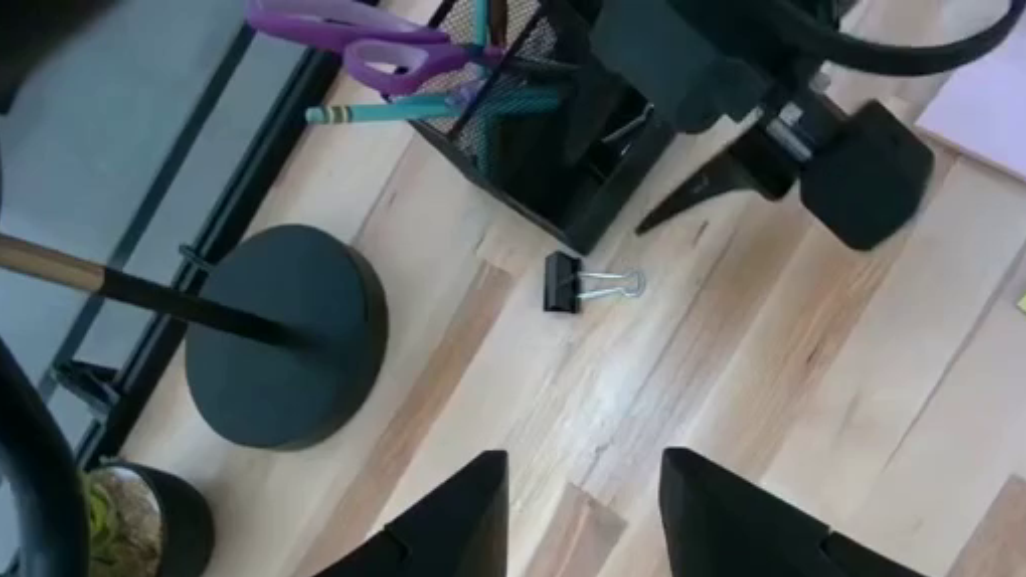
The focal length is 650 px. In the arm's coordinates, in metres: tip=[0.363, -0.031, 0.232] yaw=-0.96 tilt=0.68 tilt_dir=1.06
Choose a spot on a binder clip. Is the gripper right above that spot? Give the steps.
Binder clip: at (590, 286)
Where the gripper would land: (709, 517)
Gap right in the picture ~ -0.058 m
Gap up in the picture ~ 0.131 m
Picture right, in the arm's axes = (cos(yaw), sin(yaw)) = (cos(-0.96), sin(-0.96)) = (0.574, -0.819)
Picture up, in the arm's axes = (-sin(yaw), cos(yaw)) = (0.819, 0.574)
Move = gap right * picture right + gap up * picture up = -0.058 * (0.574, -0.819) + 0.131 * (0.819, 0.574) = (0.074, 0.123) m
Goal = tip + move = (0.363, -0.031) + (0.074, 0.123) = (0.437, 0.092) m
Length of the move = sqrt(0.074**2 + 0.123**2) = 0.144 m
Lined up (within 0.02 m)? 0.144 >= 0.02, so no
